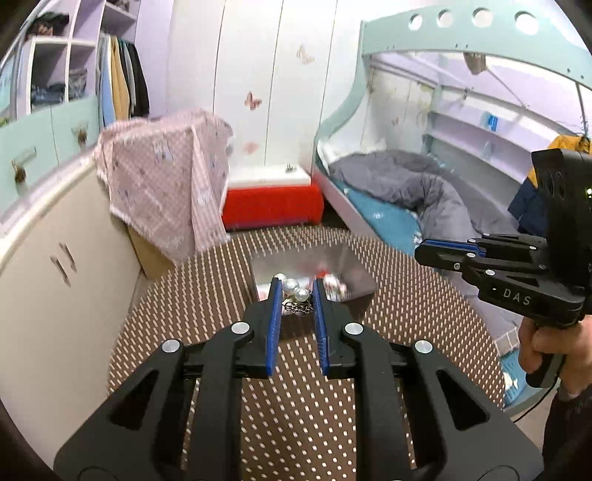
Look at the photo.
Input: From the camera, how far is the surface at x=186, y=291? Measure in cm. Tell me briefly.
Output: Along the camera's viewing axis, the surface at x=186, y=291 is 30.0cm out.
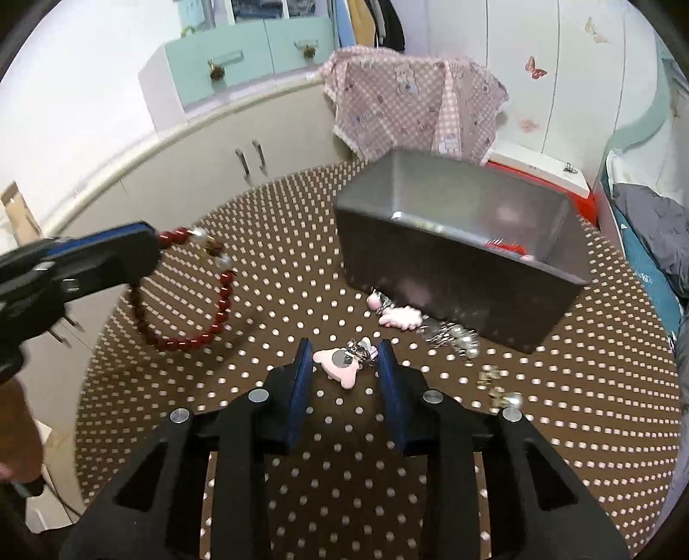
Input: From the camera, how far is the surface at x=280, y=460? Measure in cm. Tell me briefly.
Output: Along the camera's viewing axis, the surface at x=280, y=460 is 11.4cm out.
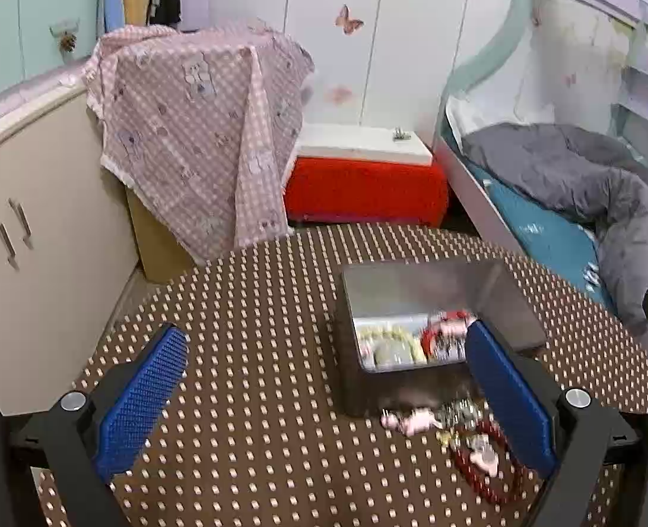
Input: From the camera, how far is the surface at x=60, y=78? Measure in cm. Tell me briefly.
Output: Along the camera's viewing axis, the surface at x=60, y=78 is 69.4cm out.
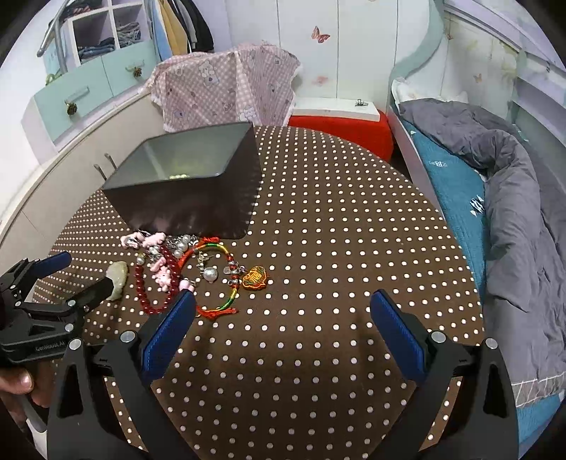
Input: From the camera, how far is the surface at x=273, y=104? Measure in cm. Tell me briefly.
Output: Along the camera's viewing axis, the surface at x=273, y=104 is 107.3cm out.
